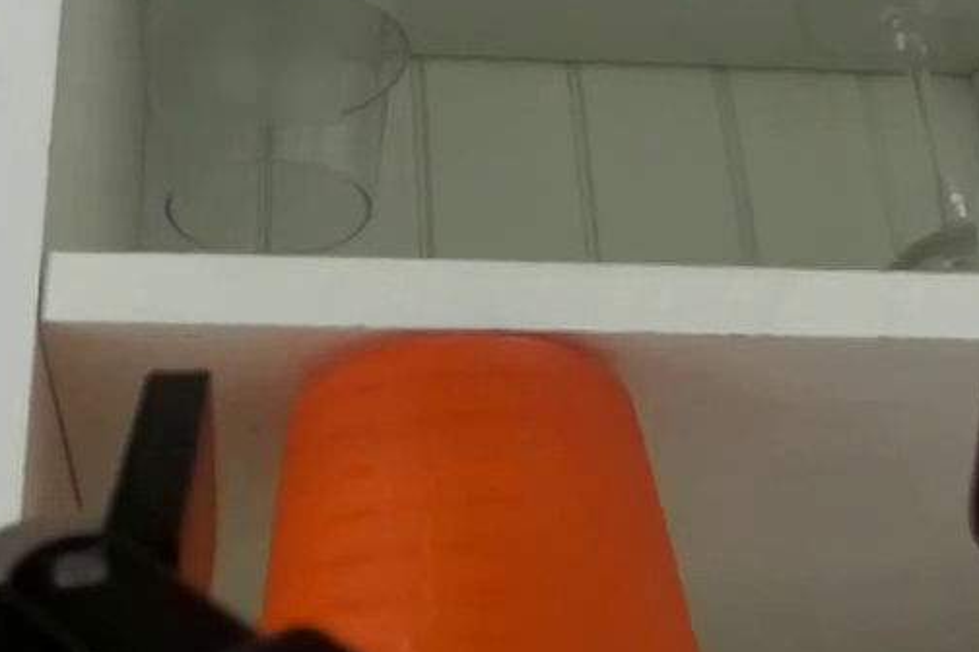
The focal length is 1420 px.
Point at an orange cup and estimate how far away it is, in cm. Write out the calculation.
Position in the image: (486, 536)
Edges: (266, 567), (665, 517)
Span in the image = √((665 - 266)² + (567 - 517)²) = 402 px
Real span ≈ 6.1 cm
Depth = focal length × real span / span in the image = 1420 × 6.1 / 402 = 21.5 cm
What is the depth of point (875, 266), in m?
0.553
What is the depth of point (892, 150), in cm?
57.7
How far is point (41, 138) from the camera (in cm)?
23.1
